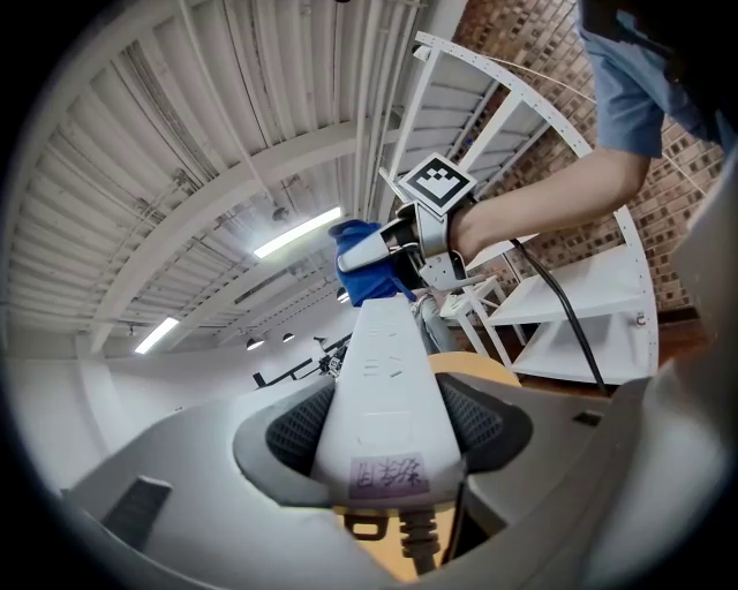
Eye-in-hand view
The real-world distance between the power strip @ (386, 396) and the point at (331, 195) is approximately 2.76 m.
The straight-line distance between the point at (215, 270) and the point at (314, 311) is 2.65 m.
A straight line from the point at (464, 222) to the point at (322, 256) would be 3.63 m long.
